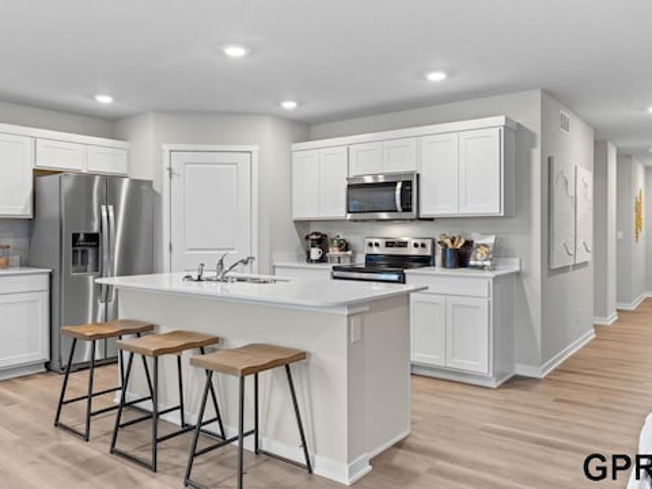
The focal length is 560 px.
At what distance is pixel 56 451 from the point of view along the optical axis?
303cm

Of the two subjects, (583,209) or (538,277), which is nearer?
(538,277)

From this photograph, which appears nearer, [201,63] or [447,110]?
[201,63]

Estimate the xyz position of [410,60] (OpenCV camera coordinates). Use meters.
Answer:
(0.58, -1.27, 3.88)

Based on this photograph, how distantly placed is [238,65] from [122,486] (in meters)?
2.80

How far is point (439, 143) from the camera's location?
482 centimetres

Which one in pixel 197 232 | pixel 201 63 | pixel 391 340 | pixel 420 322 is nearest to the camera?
pixel 391 340

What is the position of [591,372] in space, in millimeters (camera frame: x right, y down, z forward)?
(2271, 1099, 4875)

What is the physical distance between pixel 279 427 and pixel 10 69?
3.20 m

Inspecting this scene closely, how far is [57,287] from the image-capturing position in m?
4.69

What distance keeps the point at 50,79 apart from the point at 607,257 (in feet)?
21.8

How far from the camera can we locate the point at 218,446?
2.77 m

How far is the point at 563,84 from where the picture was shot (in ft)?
14.9

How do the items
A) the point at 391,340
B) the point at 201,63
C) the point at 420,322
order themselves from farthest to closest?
the point at 420,322
the point at 201,63
the point at 391,340

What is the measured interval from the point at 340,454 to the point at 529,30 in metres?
2.60

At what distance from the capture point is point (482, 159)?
4582 mm

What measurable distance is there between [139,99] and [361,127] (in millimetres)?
2180

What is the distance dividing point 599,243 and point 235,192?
476cm

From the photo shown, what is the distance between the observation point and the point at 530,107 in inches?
186

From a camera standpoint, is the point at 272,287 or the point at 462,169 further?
the point at 462,169

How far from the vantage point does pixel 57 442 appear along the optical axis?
317 centimetres

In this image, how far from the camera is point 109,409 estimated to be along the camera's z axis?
354cm

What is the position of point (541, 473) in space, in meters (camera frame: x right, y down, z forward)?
(1.07, 1.14, 2.82)
